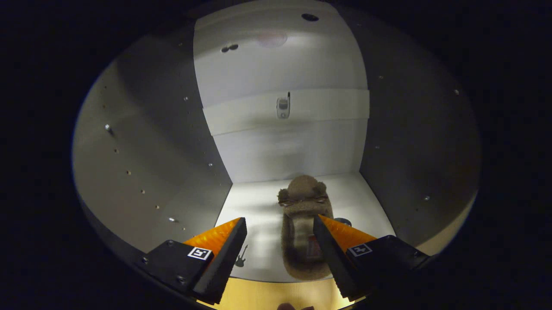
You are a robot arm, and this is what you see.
Q: Where in the image can you see the back wall?
A: <280, 69>
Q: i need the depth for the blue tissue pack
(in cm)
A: No blue tissue pack in view
Q: Range to point <359, 115> (cm)?
A: 24.7 centimeters
Q: Where along the depth axis is point <344, 117>, counting from the camera (cm)?
A: 25.4 centimeters
